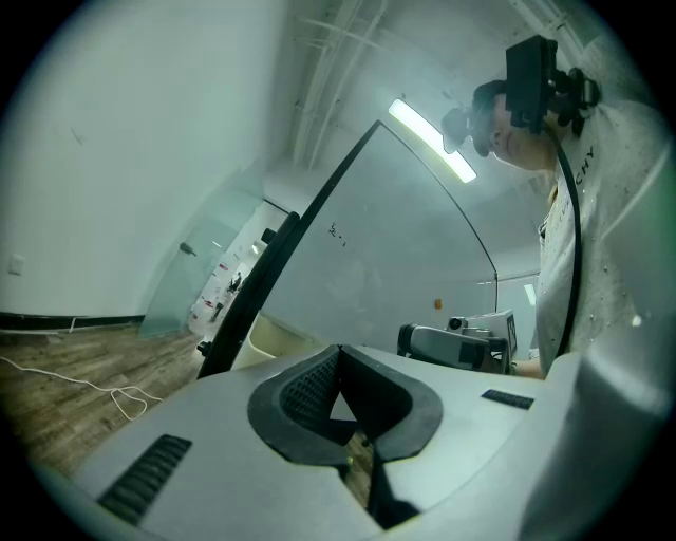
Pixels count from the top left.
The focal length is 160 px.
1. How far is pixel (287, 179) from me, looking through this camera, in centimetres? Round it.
approximately 264 centimetres
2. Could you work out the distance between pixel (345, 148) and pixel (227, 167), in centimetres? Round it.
approximately 189 centimetres
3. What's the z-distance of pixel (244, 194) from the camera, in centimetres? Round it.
approximately 204 centimetres
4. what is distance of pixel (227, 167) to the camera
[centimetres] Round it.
approximately 147 centimetres
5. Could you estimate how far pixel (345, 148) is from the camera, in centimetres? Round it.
approximately 235 centimetres
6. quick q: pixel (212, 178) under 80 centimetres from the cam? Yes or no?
no
